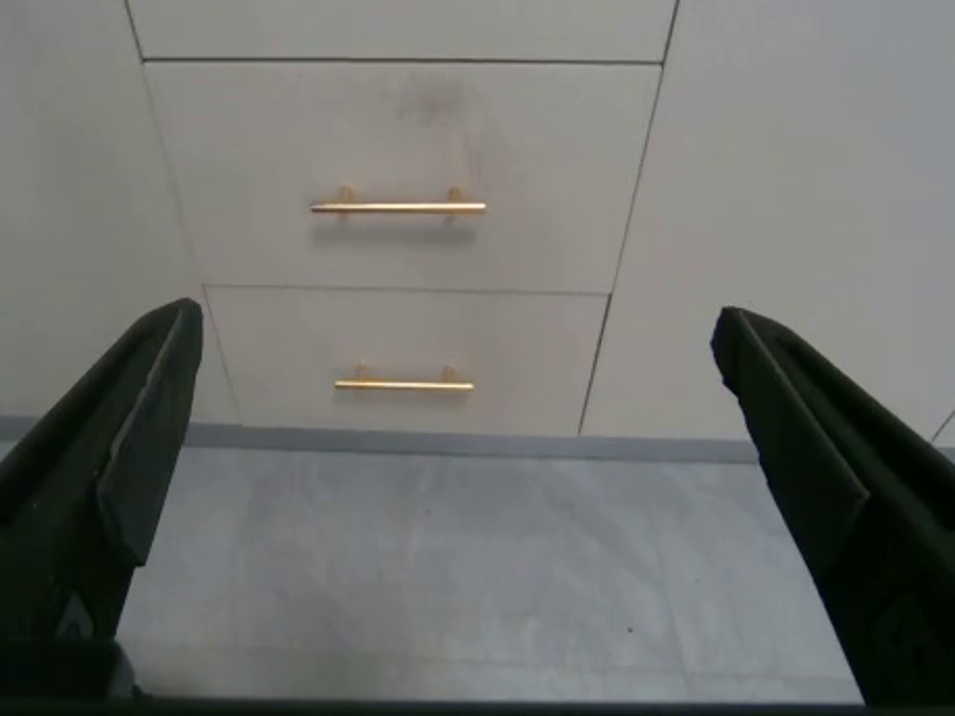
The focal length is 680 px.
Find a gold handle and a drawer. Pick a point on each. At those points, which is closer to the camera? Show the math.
Gold handle: pixel (454, 207), depth ~ 58.1 cm
Drawer: pixel (514, 340), depth ~ 72.3 cm
Comparison: 58.1 < 72.3
Closer: gold handle
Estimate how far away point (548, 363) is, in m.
0.75
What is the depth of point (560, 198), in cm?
59.8
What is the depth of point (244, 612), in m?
0.71
